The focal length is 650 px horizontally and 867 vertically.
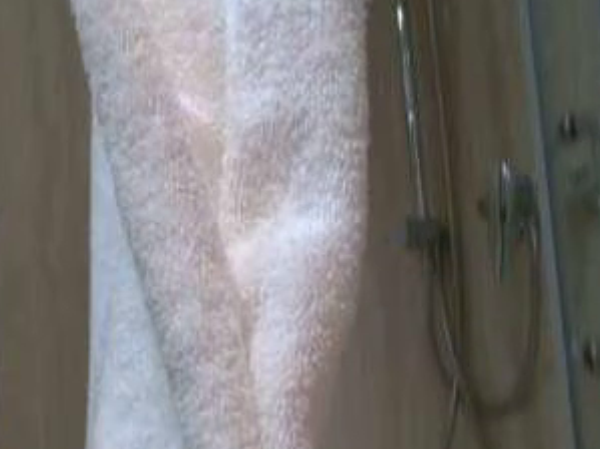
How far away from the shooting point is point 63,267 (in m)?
1.07

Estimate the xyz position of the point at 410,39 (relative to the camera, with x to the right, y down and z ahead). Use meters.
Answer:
(0.188, -0.241, 1.188)

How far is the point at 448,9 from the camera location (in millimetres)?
1145

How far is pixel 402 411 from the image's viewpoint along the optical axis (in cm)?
117.1

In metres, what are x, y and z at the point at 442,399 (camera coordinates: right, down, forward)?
(0.234, 0.220, 1.117)

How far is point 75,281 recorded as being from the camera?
3.510ft

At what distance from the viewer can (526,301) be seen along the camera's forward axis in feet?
3.37

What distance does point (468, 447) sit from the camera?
3.541 ft

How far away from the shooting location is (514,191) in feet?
3.37

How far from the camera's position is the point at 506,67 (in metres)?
1.06

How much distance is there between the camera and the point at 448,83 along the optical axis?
1.14 metres
